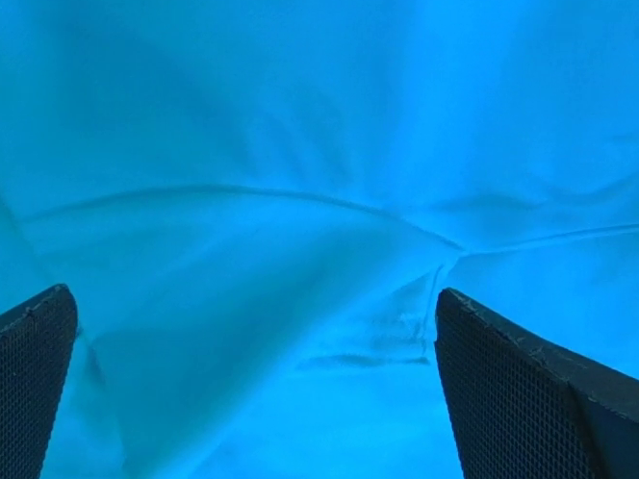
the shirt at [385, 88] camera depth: 23.3 centimetres
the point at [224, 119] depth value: 21.1 centimetres
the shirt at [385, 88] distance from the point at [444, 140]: 3.5 centimetres
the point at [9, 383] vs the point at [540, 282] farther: The point at [540, 282]
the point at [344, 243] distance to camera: 24.8 centimetres
